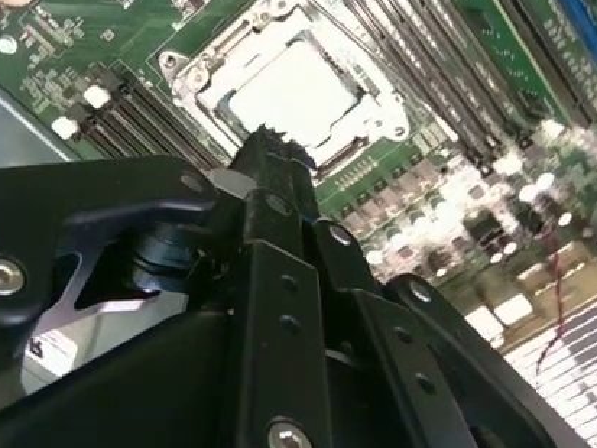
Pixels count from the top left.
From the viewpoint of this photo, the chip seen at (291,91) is 246 millimetres away.
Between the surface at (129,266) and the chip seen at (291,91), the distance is 158 millimetres.
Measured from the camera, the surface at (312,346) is 83 millimetres away.
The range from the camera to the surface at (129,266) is 105 millimetres.
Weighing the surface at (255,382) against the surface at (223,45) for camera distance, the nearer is the surface at (255,382).
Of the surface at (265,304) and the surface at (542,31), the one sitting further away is the surface at (542,31).
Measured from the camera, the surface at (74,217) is 84 millimetres away.
